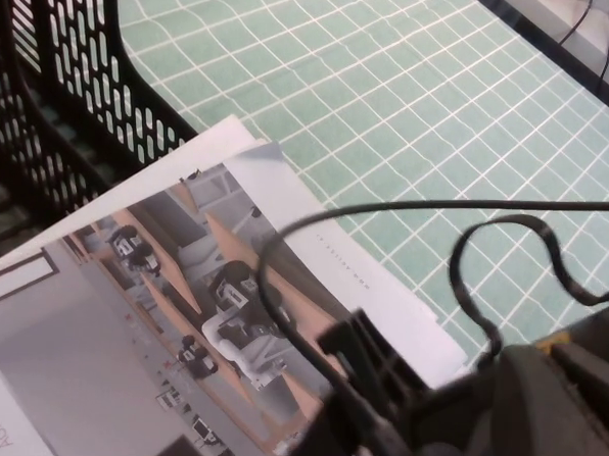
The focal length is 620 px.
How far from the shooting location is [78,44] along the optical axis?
0.47m

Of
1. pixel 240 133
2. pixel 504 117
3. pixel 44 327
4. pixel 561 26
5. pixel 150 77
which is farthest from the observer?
pixel 561 26

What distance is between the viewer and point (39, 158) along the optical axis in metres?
0.44

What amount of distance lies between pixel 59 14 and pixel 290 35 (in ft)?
0.89

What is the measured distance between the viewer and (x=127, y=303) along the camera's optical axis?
37.9 cm

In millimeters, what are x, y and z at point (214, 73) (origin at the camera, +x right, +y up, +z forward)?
(-87, 149, 604)

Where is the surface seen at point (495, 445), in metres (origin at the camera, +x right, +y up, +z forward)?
(0.035, -0.040, 0.115)

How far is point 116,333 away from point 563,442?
32.2 cm

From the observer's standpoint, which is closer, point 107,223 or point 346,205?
point 107,223

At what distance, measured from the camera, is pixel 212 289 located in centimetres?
40.5

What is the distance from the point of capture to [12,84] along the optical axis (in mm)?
416

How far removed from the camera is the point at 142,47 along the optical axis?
58.7 cm

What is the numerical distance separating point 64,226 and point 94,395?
0.10 meters

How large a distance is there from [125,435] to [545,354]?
28.3 cm

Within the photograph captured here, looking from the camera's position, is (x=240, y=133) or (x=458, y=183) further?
(x=458, y=183)

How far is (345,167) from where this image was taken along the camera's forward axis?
1.983 ft

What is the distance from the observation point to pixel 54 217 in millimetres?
469

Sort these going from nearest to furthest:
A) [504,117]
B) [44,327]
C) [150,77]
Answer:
[44,327]
[150,77]
[504,117]

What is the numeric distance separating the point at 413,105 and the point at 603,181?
262 millimetres

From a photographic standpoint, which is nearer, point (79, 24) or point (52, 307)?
point (52, 307)

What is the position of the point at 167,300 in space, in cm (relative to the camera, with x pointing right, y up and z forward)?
(-8.6, -4.5, 38.9)

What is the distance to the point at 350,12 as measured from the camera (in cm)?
74.6

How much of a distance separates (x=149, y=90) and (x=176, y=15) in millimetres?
210
